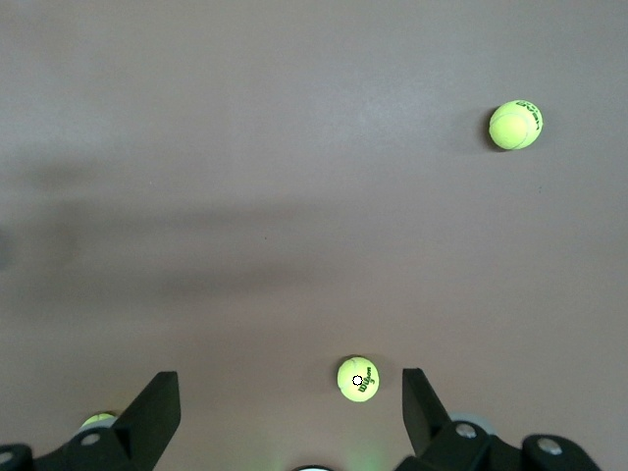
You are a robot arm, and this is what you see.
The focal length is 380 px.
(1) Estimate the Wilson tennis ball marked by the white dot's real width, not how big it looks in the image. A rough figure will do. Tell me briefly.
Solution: About 68mm across.
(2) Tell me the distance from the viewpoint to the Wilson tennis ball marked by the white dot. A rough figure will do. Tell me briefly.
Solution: Its depth is about 597mm.
